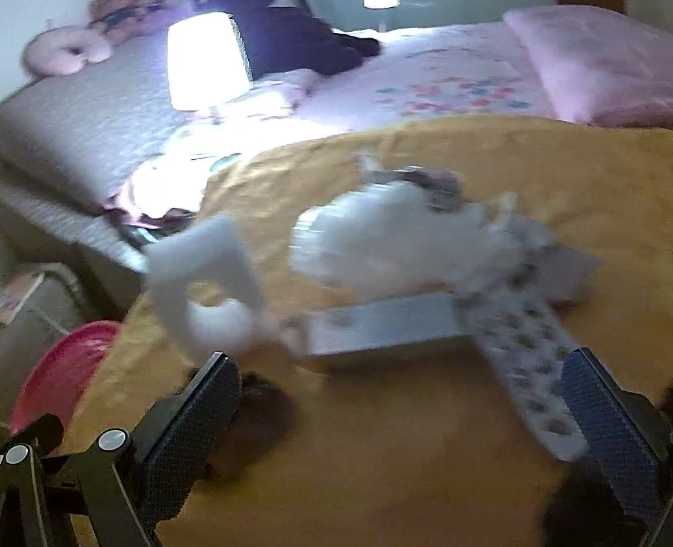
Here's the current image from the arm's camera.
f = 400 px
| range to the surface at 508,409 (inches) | 7.2 |
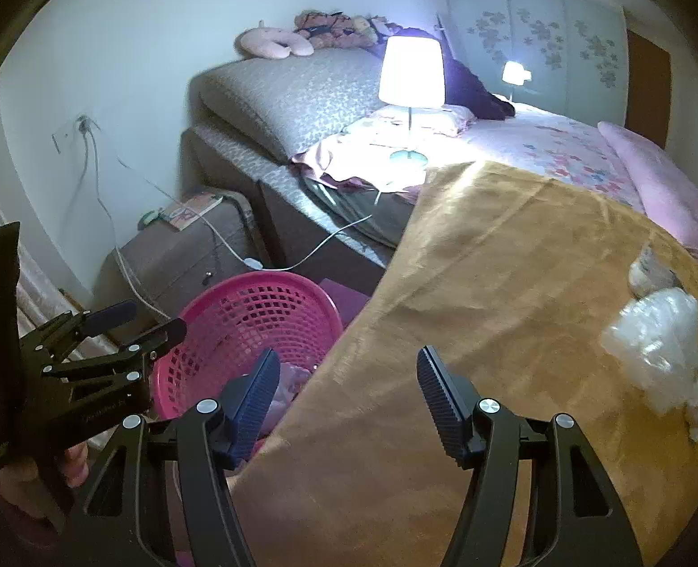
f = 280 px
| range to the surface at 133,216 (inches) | 31.0 |
